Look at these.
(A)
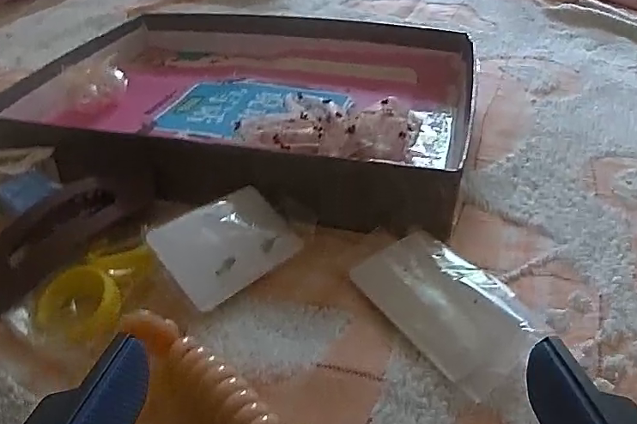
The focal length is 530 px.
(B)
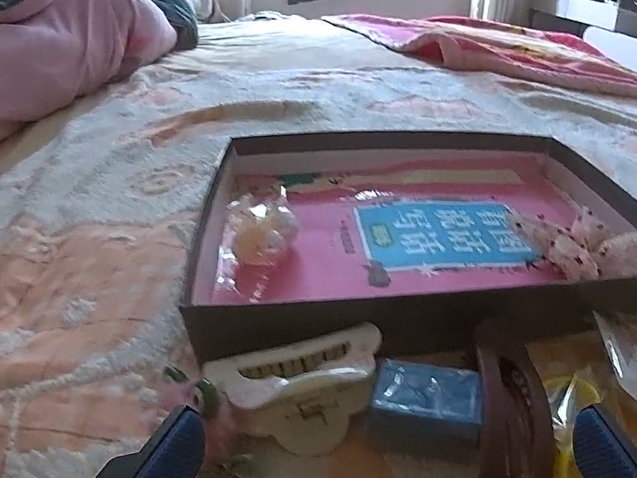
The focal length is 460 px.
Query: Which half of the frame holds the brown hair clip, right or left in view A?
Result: left
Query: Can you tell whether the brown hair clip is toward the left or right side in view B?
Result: right
